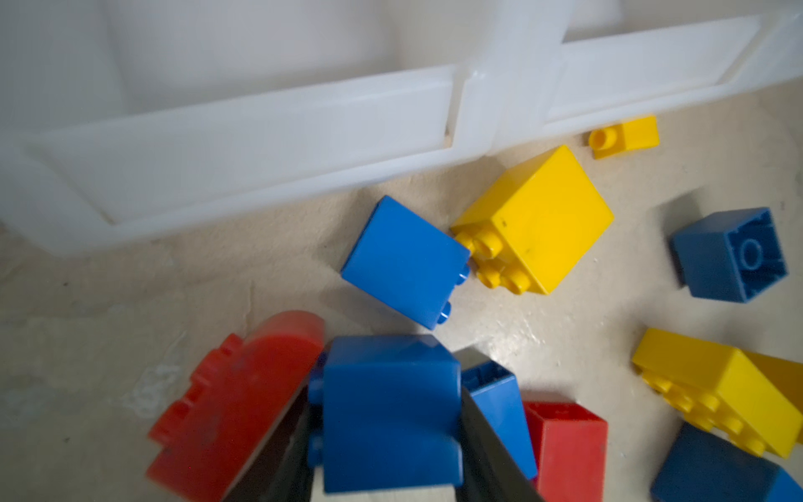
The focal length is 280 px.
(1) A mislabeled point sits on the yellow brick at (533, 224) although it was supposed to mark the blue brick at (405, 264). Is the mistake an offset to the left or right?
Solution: right
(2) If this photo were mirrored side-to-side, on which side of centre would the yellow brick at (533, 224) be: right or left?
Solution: left
